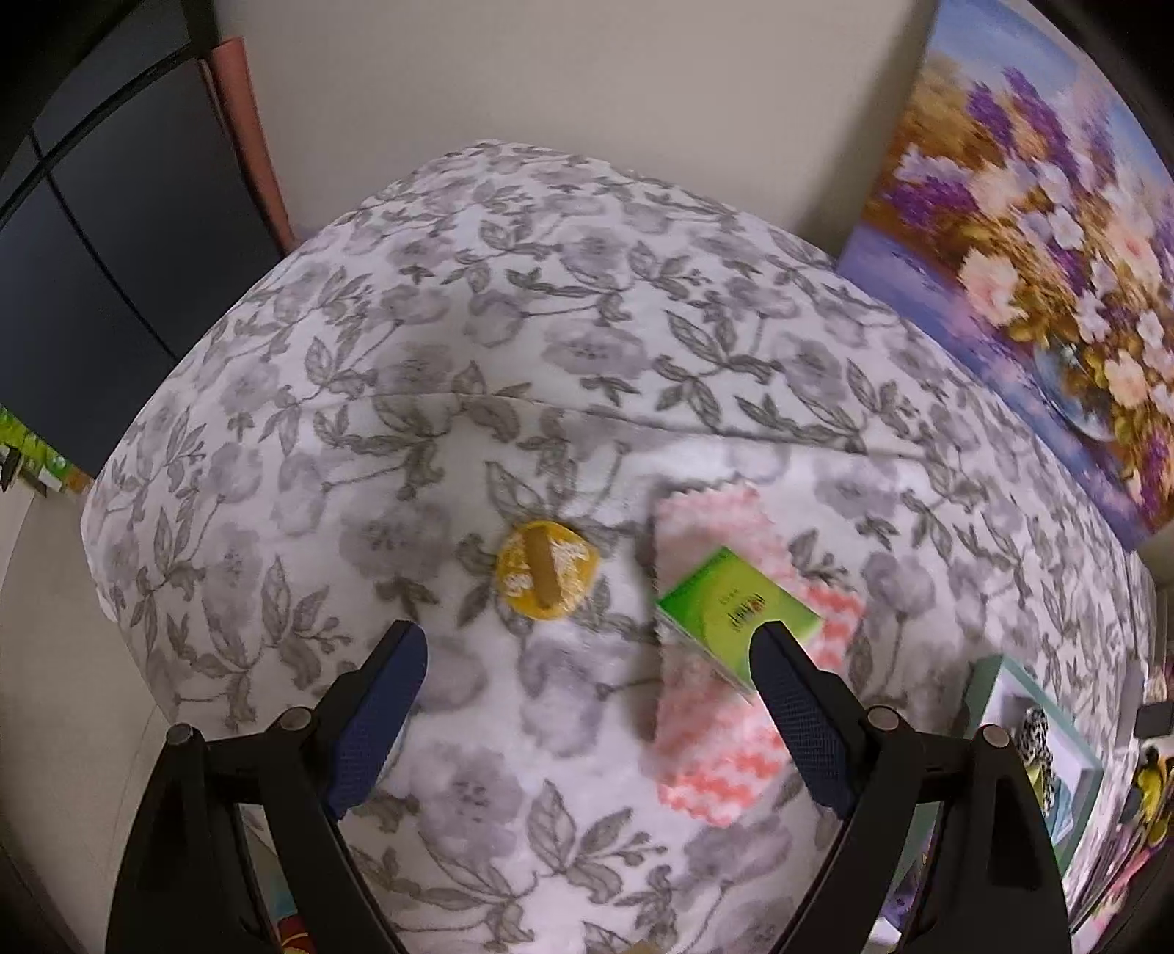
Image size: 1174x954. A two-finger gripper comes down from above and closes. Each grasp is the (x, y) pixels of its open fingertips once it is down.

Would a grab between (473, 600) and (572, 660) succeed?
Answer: No

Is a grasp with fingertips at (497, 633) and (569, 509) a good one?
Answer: Yes

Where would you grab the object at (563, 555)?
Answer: [[481, 589], [616, 557]]

